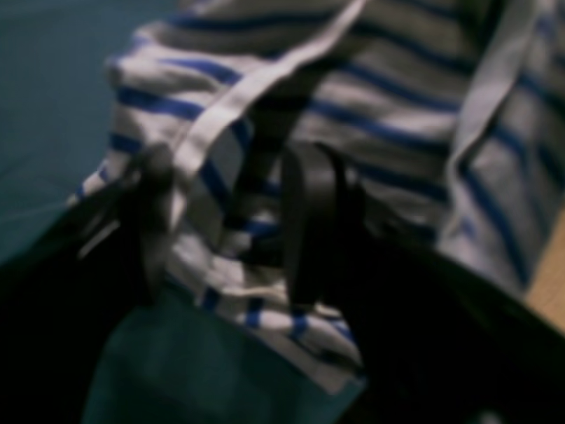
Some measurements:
Q1. At what distance from the camera does the point at (60, 104) appear? I need it in inches. Digits only.
A1. 8.3

Q2. At what distance from the camera does the point at (45, 211) appear? I need it in inches. Digits only.
A2. 8.0

Q3. At what distance from the camera does the point at (556, 275) appear? I need it in inches. Digits only.
A3. 39.0

Q4. At what distance from the camera does the point at (520, 240) appear? I need it in inches. Digits only.
A4. 6.3

